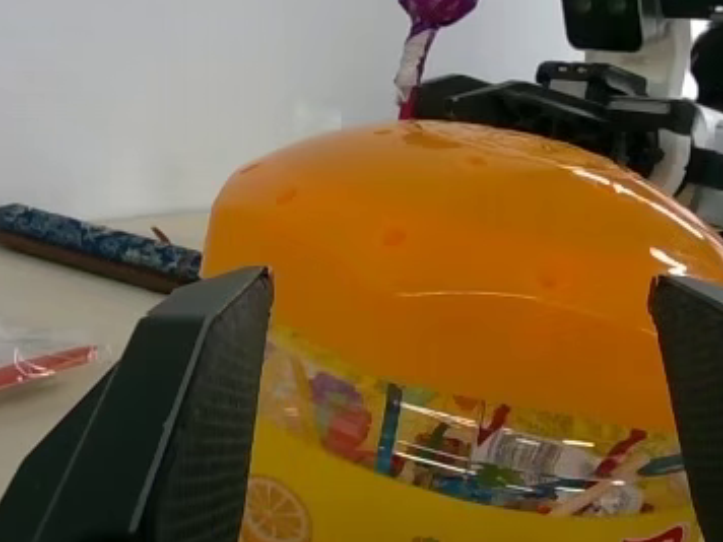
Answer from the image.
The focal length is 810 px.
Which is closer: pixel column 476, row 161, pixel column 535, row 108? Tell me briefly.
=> pixel column 476, row 161
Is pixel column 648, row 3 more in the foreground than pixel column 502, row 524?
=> Nope
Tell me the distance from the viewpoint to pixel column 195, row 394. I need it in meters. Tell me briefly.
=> Depth: 0.071 m.
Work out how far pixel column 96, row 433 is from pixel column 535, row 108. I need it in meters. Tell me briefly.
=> approx 0.248 m
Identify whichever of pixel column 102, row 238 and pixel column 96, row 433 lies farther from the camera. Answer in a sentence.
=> It would be pixel column 102, row 238.
